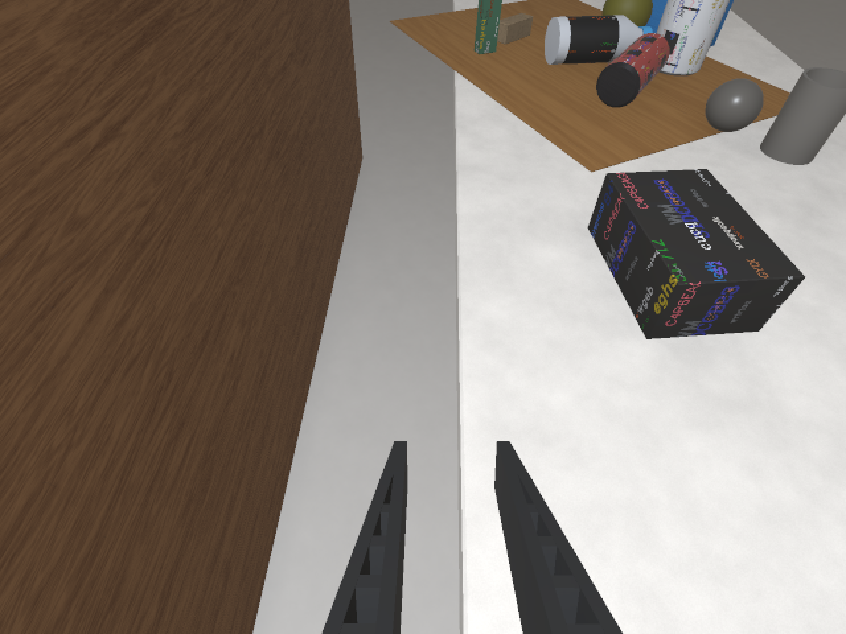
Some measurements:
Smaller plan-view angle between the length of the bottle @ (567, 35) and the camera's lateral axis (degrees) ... 8
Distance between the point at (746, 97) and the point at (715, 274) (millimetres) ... 336
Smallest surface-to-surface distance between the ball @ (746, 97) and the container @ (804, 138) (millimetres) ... 17
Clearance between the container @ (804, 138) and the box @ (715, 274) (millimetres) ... 191
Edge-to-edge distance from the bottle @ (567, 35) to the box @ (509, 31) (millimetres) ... 65
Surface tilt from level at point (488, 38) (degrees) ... 90
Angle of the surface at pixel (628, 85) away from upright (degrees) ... 0
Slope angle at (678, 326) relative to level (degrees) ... 90
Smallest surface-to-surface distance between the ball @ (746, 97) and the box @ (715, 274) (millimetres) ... 190
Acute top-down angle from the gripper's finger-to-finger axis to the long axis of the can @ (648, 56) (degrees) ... 56
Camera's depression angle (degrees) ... 49
